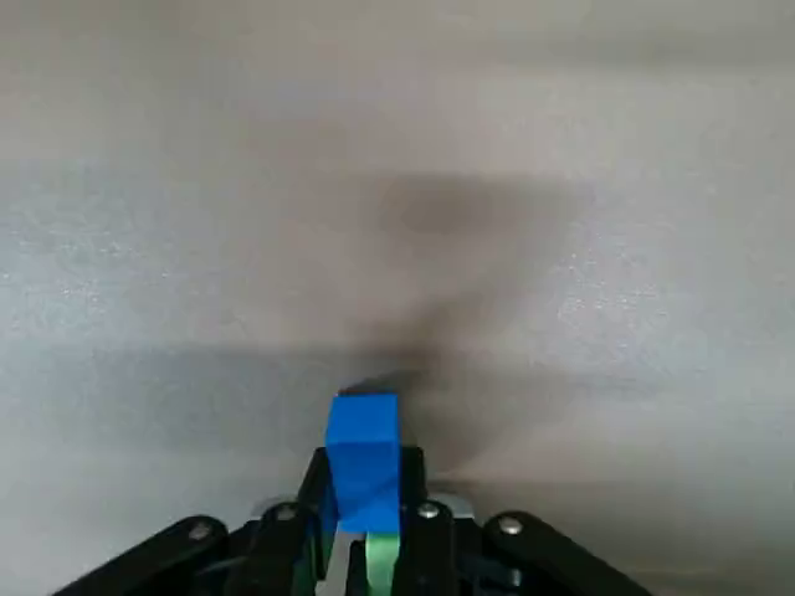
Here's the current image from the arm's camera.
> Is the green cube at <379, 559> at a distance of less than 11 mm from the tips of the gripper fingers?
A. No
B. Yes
A.
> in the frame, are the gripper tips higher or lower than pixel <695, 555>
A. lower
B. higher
B.
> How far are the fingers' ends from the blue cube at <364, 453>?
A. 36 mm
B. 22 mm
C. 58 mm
A.
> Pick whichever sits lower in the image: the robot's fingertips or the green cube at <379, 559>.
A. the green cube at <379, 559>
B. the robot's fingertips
A.
